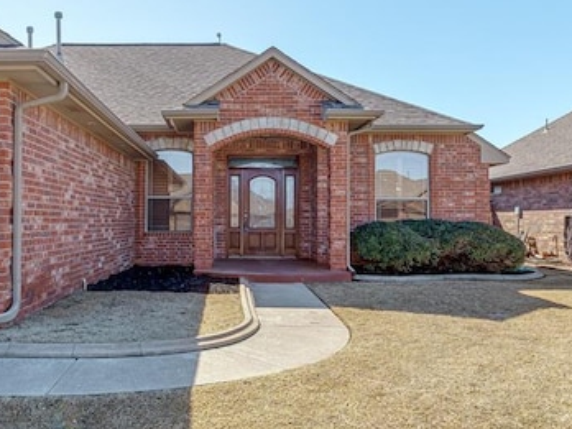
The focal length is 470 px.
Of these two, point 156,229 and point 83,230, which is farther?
point 156,229

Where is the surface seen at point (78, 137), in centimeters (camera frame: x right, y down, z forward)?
(-350, -130, 749)

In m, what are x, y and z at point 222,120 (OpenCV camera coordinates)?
(-1.37, -1.97, 9.78)

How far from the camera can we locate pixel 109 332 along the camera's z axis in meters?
5.14

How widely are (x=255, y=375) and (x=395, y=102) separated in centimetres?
1148

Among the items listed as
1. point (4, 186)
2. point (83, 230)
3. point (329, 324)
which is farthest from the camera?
point (83, 230)

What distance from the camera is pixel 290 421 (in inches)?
133

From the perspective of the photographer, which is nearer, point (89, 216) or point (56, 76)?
point (56, 76)

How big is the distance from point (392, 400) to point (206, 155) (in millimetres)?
6901

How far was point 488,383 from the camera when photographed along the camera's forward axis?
173 inches

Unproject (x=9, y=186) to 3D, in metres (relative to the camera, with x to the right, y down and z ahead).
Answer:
(-3.19, -0.33, 5.02)

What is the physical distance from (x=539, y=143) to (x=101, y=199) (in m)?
17.7

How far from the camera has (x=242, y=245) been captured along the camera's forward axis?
1315cm

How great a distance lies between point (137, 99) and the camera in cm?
1264

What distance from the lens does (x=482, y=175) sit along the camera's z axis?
45.3 ft

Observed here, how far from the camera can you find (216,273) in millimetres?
9732

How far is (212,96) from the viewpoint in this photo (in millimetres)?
9716

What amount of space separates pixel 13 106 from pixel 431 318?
19.8 feet

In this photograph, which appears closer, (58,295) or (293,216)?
(58,295)

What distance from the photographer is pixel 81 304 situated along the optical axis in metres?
6.59

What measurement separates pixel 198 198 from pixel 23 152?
4.57 metres

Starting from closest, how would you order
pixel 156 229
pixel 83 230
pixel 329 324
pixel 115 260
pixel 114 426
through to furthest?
pixel 114 426, pixel 329 324, pixel 83 230, pixel 115 260, pixel 156 229

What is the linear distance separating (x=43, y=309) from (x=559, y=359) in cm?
606
